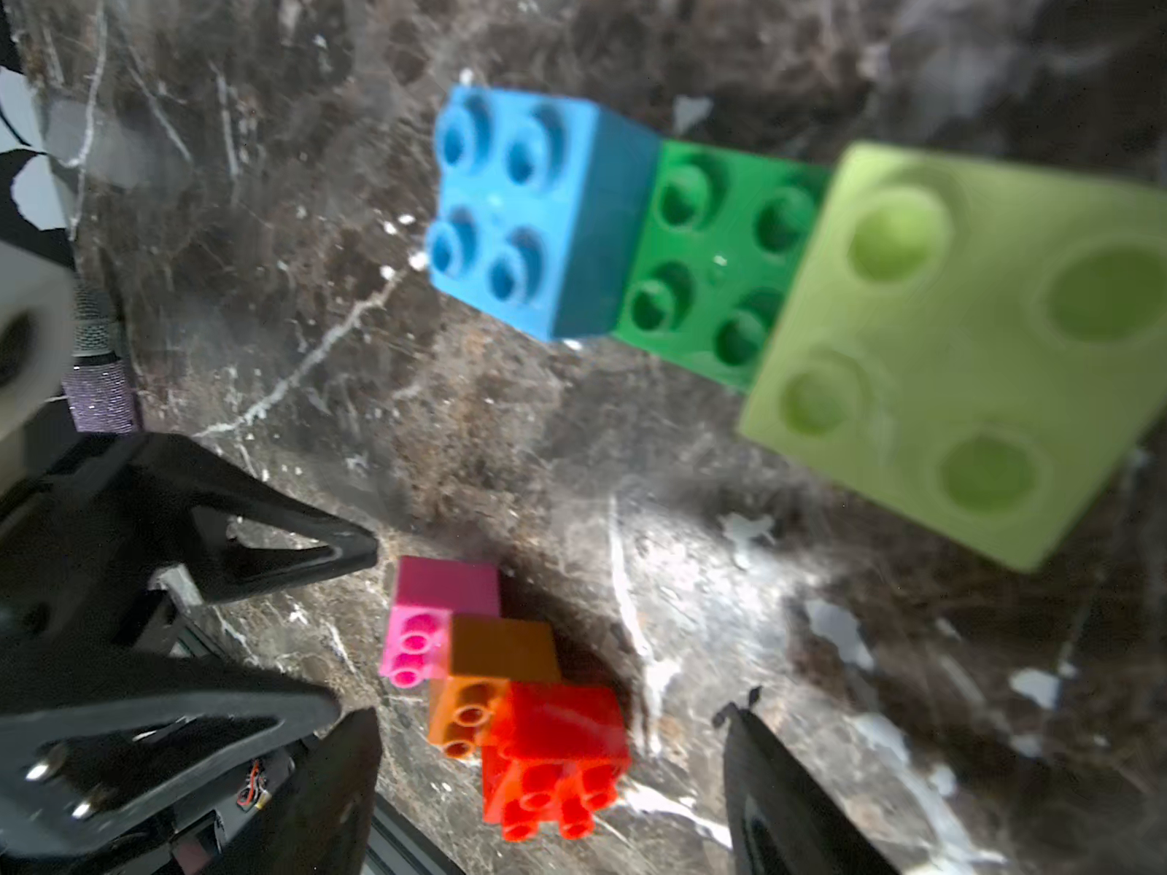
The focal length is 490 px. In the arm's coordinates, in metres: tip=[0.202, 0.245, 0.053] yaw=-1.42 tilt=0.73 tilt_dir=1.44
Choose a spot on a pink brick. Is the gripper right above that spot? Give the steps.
Pink brick: pixel (443, 588)
Where the gripper would land: (657, 624)
Offset right in the picture ≈ -0.063 m
Offset up in the picture ≈ -0.006 m, ignoring height (the point only appears above the landing spot because of the viewpoint)
Picture right, in the arm's axes = (cos(yaw), sin(yaw)) = (cos(-1.42), sin(-1.42)) = (0.150, -0.989)
Picture up, in the arm's axes = (-sin(yaw), cos(yaw)) = (0.989, 0.150)
Move = offset right · picture right + offset up · picture up = -0.063 · (0.150, -0.989) + (-0.006) · (0.989, 0.150) = (-0.015, 0.061) m
New position = tip + move = (0.202, 0.245) + (-0.015, 0.061) = (0.187, 0.306) m
Distance to move = √((-0.015)² + 0.061²) = 0.063 m
Lined up (within 0.02 m)? 0.063 ≥ 0.02, so no
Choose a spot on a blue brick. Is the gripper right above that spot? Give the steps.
Blue brick: pixel (545, 162)
Where the gripper would land: (657, 624)
Offset right in the picture ≈ -0.001 m
Offset up in the picture ≈ 0.092 m
Picture right, in the arm's axes = (cos(yaw), sin(yaw)) = (cos(-1.42), sin(-1.42)) = (0.150, -0.989)
Picture up, in the arm's axes = (-sin(yaw), cos(yaw)) = (0.989, 0.150)
Move = offset right · picture right + offset up · picture up = -0.001 · (0.150, -0.989) + 0.092 · (0.989, 0.150) = (0.091, 0.015) m
New position = tip + move = (0.202, 0.245) + (0.091, 0.015) = (0.293, 0.260) m
Distance to move = √(0.091² + 0.015²) = 0.092 m
Lined up (within 0.02 m)? 0.092 ≥ 0.02, so no
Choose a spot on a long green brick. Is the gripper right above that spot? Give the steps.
Long green brick: pixel (1006, 308)
Where the gripper would land: (657, 624)
Offset right in the picture ≈ 0.052 m
Offset up in the picture ≈ 0.074 m
Picture right, in the arm's axes = (cos(yaw), sin(yaw)) = (cos(-1.42), sin(-1.42)) = (0.150, -0.989)
Picture up, in the arm's axes = (-sin(yaw), cos(yaw)) = (0.989, 0.150)
Move = offset right · picture right + offset up · picture up = 0.052 · (0.150, -0.989) + 0.074 · (0.989, 0.150) = (0.081, -0.040) m
New position = tip + move = (0.202, 0.245) + (0.081, -0.040) = (0.283, 0.205) m
Distance to move = √(0.081² + (-0.040)²) = 0.090 m
Lined up (within 0.02 m)? 0.090 ≥ 0.02, so no
